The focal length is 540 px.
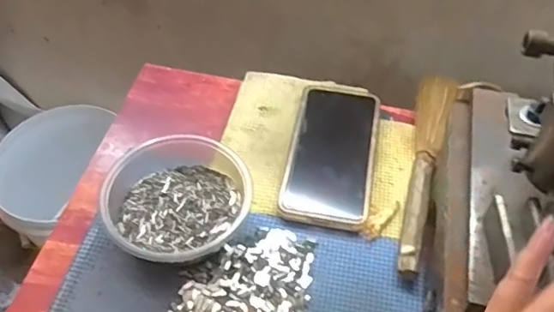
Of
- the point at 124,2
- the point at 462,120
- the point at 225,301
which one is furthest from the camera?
the point at 124,2

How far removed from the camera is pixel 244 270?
0.417 meters

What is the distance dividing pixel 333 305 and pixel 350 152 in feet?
0.473

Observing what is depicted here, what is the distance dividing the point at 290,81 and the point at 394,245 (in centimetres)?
21.2

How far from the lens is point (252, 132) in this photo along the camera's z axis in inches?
20.52

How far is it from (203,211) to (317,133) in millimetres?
139

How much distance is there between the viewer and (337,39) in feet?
2.379

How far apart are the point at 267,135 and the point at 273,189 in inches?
2.52

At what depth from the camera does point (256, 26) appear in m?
0.772

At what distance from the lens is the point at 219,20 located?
2.640 feet

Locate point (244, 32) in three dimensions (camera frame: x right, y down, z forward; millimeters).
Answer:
(-47, -183, 795)

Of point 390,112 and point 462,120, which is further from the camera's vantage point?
point 390,112

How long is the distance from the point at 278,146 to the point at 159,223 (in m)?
0.140

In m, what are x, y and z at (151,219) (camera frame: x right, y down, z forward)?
(-0.100, 0.051, 0.427)

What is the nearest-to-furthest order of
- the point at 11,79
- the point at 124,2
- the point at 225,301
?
the point at 225,301
the point at 124,2
the point at 11,79

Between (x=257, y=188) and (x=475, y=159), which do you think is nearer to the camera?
(x=475, y=159)

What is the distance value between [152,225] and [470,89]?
0.938 ft

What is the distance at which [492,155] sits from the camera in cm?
40.5

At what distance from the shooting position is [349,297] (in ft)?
1.359

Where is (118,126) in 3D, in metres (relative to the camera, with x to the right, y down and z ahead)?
(-0.159, -0.030, 0.541)

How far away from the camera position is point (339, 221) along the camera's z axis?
0.448 metres

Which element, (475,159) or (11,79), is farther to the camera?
(11,79)

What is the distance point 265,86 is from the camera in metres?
0.561
